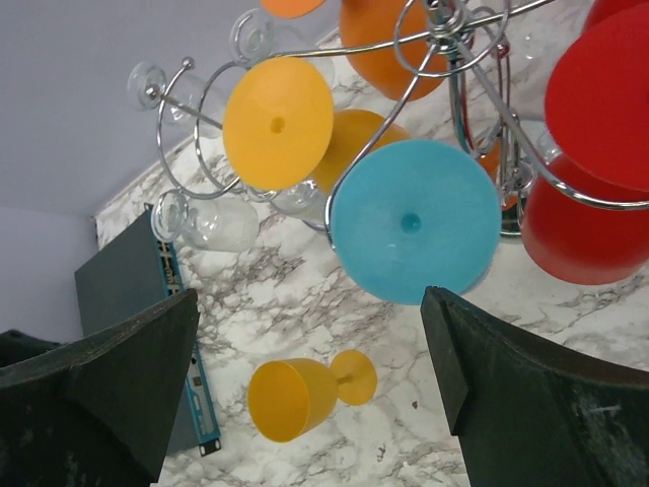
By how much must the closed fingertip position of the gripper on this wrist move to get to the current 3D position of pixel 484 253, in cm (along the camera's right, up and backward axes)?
(7.2, 1.7, -1.7)

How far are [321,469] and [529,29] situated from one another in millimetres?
642

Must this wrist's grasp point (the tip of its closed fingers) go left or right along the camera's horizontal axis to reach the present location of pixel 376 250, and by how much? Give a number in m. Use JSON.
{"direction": "right", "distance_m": 0.028}

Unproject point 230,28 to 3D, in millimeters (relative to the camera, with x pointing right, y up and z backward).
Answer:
(-148, 332, -603)

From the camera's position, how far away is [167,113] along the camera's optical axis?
0.461 meters

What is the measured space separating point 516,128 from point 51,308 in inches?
38.61

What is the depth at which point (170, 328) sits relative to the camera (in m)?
0.123

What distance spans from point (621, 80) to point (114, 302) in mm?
875

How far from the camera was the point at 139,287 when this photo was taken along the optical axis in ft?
2.510

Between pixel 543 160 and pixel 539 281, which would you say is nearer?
pixel 543 160

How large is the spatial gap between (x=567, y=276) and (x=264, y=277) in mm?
477

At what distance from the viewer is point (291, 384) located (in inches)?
18.23

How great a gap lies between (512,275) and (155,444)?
1.442ft

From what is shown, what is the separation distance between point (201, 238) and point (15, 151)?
53.3 cm

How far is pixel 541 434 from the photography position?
0.069 metres

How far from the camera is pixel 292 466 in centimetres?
59.1

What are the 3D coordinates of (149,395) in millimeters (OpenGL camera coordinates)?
(-49, -41, -107)

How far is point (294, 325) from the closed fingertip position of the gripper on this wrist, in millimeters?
480

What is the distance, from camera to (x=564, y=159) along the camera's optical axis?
0.154 metres

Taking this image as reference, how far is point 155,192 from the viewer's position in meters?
0.843

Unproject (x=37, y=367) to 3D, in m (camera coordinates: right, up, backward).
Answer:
(-0.060, -0.025, -0.081)

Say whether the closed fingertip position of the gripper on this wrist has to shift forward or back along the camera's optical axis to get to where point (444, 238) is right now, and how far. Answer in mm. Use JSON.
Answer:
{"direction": "forward", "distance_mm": 24}

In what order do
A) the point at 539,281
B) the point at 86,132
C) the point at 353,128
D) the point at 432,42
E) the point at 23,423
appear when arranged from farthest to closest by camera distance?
the point at 86,132 → the point at 539,281 → the point at 353,128 → the point at 432,42 → the point at 23,423

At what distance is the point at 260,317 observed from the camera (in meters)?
0.654

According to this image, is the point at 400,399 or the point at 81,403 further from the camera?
the point at 400,399

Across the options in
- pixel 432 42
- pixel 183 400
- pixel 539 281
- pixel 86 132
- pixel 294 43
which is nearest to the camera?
pixel 432 42

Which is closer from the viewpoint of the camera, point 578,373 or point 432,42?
point 578,373
